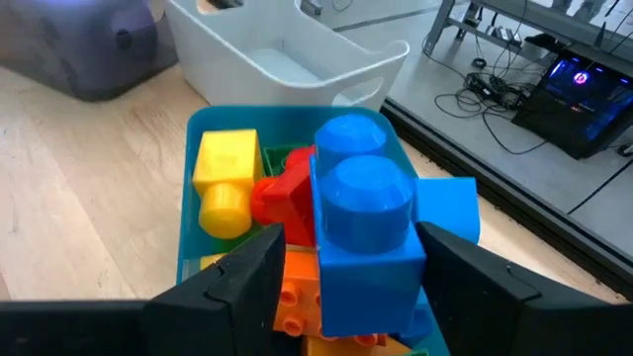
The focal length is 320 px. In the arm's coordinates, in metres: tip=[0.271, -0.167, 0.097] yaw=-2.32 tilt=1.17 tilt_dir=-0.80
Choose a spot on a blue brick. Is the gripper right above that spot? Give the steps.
Blue brick: at (370, 275)
Going straight down, the gripper lands at: (348, 234)
Offset right in the picture ≈ 0.004 m
Offset up in the picture ≈ -0.019 m
Picture right, in the arm's axes = (cos(yaw), sin(yaw)) = (cos(-2.32), sin(-2.32)) = (-0.681, -0.732)
Picture up, in the arm's axes = (-sin(yaw), cos(yaw)) = (0.732, -0.681)
Move = offset right × picture right + offset up × picture up = 0.004 × (-0.681, -0.732) + (-0.019) × (0.732, -0.681) = (-0.017, 0.010) m
New position = tip + move = (0.271, -0.167) + (-0.017, 0.010) = (0.254, -0.157) m
Distance to move = √((-0.017)² + 0.010²) = 0.01972 m
Lined up (within 0.02 m)? 0.01972 < 0.02, so yes
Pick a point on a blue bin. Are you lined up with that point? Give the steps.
Blue bin: at (287, 125)
Going straight down, the gripper lands at: (348, 234)
Offset right in the picture ≈ -0.026 m
Offset up in the picture ≈ 0.113 m
Picture right, in the arm's axes = (cos(yaw), sin(yaw)) = (cos(-2.32), sin(-2.32)) = (-0.681, -0.732)
Picture up, in the arm's axes = (-sin(yaw), cos(yaw)) = (0.732, -0.681)
Move = offset right × picture right + offset up × picture up = -0.026 × (-0.681, -0.732) + 0.113 × (0.732, -0.681) = (0.100, -0.058) m
New position = tip + move = (0.271, -0.167) + (0.100, -0.058) = (0.371, -0.225) m
Distance to move = √(0.100² + (-0.058)²) = 0.116 m
Lined up (within 0.02 m)? 0.116 ≥ 0.02, so no
